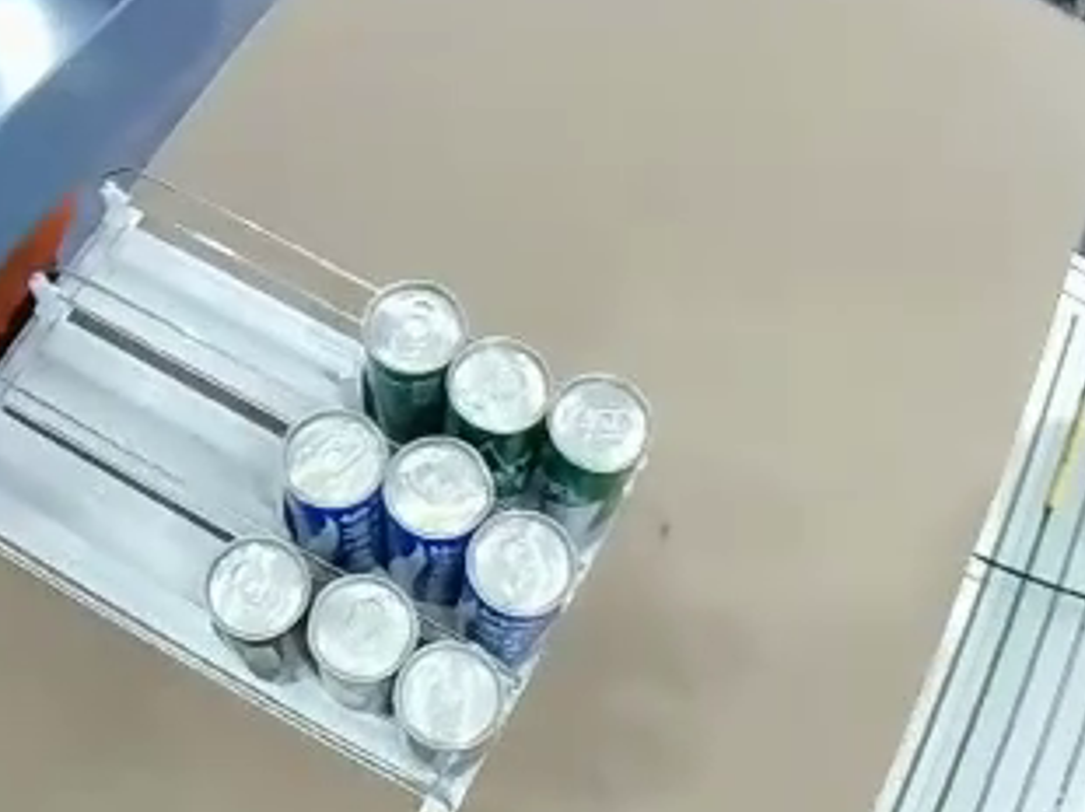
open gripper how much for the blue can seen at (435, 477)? 1.7 inches
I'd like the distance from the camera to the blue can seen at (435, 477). 23.4 inches
